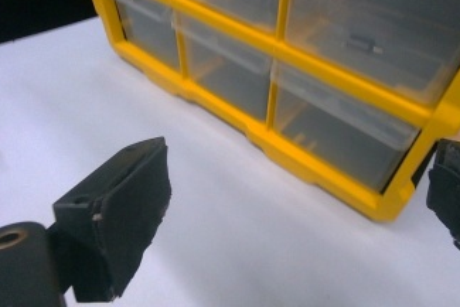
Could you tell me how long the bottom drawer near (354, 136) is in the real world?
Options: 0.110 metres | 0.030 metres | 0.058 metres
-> 0.110 metres
